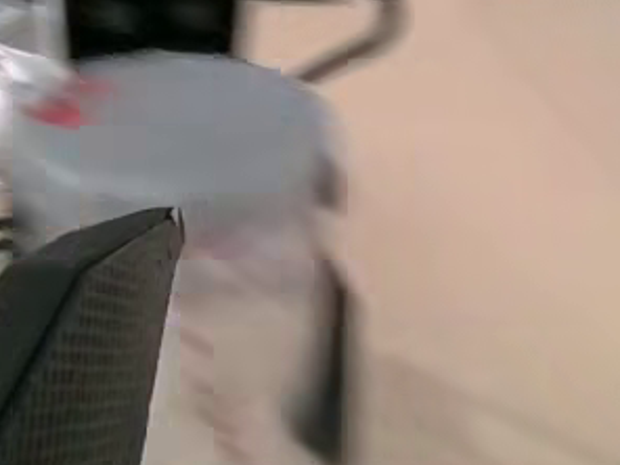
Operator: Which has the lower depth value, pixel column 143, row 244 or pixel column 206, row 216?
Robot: Pixel column 143, row 244
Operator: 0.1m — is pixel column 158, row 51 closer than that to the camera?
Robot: No
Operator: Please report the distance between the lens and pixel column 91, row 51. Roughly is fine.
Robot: 0.19m
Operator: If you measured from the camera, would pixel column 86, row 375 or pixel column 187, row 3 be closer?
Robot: Pixel column 86, row 375
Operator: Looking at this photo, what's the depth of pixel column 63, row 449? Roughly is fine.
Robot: 0.07m
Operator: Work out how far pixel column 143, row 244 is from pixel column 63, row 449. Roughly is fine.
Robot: 0.03m
